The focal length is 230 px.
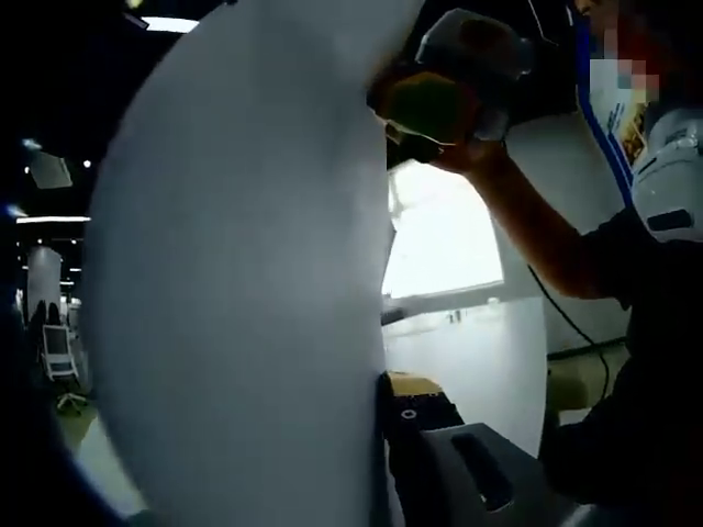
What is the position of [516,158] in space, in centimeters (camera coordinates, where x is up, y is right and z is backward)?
(118.3, 162.7, -202.3)

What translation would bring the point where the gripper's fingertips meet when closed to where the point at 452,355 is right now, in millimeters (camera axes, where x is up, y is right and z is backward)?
(-251, 270, -571)

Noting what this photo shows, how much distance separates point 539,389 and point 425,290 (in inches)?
97.17

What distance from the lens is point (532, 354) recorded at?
0.480 m

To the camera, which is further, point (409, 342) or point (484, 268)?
point (484, 268)

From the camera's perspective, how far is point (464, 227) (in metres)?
2.463

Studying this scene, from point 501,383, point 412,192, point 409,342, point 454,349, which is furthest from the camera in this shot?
point 412,192

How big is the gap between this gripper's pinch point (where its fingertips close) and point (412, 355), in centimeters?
74.5

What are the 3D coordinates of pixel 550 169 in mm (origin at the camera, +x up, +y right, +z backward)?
(1006, 1906, -1756)

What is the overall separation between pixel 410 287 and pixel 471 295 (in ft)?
2.649

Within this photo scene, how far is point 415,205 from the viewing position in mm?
2889

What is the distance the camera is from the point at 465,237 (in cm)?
245.0

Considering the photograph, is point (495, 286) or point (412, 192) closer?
point (495, 286)

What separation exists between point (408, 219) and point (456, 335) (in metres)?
2.195

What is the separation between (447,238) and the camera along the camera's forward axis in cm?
259.3

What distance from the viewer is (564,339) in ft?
5.191

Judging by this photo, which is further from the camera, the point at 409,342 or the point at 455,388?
the point at 409,342

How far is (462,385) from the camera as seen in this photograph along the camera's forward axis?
17.20 inches

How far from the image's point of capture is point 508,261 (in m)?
2.122

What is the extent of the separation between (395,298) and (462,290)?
90.0 centimetres

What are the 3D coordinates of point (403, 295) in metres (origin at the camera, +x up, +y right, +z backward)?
(-0.403, 0.414, -2.934)

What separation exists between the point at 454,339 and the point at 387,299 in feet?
6.329

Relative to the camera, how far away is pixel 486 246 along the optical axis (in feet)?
7.507

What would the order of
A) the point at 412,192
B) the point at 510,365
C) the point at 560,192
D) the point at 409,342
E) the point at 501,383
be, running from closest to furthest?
the point at 501,383 < the point at 510,365 < the point at 409,342 < the point at 560,192 < the point at 412,192

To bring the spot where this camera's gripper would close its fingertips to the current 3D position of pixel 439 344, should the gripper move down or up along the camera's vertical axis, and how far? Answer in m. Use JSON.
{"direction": "down", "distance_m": 0.274}

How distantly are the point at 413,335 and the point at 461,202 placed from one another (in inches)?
74.43
